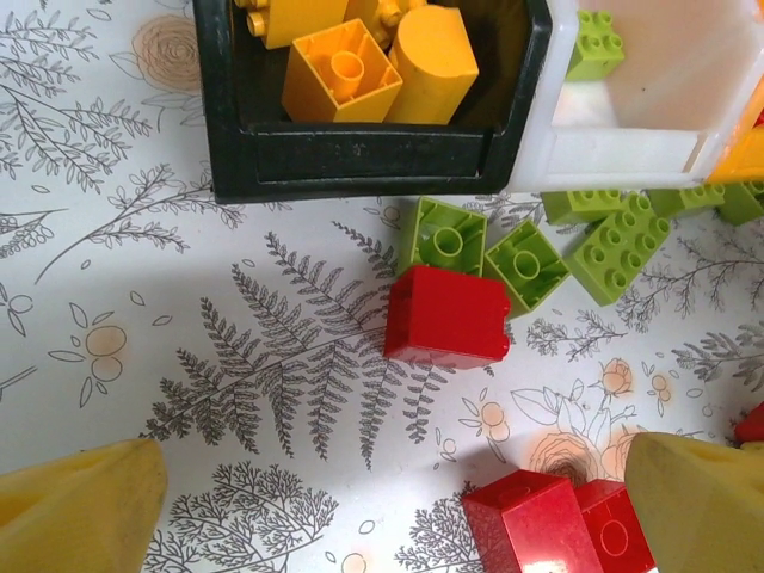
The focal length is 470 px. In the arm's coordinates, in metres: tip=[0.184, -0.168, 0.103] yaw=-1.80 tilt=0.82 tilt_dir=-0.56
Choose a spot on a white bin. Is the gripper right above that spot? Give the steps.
White bin: pixel (621, 143)
Where the gripper would land: (315, 448)
Gap right in the image ≈ 0.129 m
Gap up in the image ≈ 0.131 m
Image right, in the arm's axes = (cos(yaw), sin(yaw)) = (cos(-1.80), sin(-1.80)) = (-0.227, -0.974)
Image up, in the arm's axes = (-sin(yaw), cos(yaw)) = (0.974, -0.227)
Move = gap right × image right + gap up × image up = 0.129 × (-0.227, -0.974) + 0.131 × (0.974, -0.227) = (0.098, -0.155) m
Goal = tip + move = (0.184, -0.168) + (0.098, -0.155) = (0.282, -0.323) m
Distance to move = √(0.098² + (-0.155)²) = 0.183 m
Lined up (within 0.02 m)? 0.183 ≥ 0.02, so no
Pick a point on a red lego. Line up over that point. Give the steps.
Red lego: pixel (448, 316)
Where the gripper would land: (315, 448)
Gap right in the image ≈ 0.043 m
Gap up in the image ≈ 0.046 m
Image right, in the arm's axes = (cos(yaw), sin(yaw)) = (cos(-1.80), sin(-1.80)) = (-0.227, -0.974)
Image up, in the arm's axes = (-sin(yaw), cos(yaw)) = (0.974, -0.227)
Move = gap right × image right + gap up × image up = 0.043 × (-0.227, -0.974) + 0.046 × (0.974, -0.227) = (0.035, -0.052) m
Goal = tip + move = (0.184, -0.168) + (0.035, -0.052) = (0.219, -0.220) m
Distance to move = √(0.035² + (-0.052)²) = 0.063 m
Lined up to begin with (within 0.02 m)? 0.063 ≥ 0.02, so no
